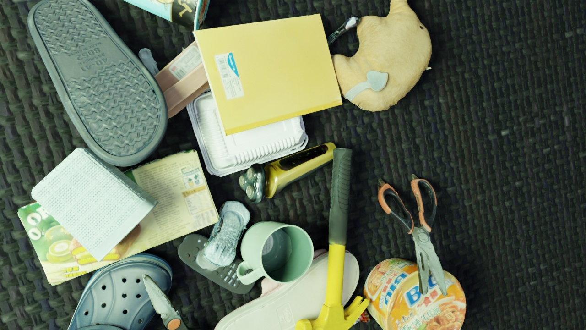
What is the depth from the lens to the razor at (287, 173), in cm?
67.0
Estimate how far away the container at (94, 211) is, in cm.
51.7
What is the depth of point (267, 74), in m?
0.602
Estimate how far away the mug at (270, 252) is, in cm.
63.5
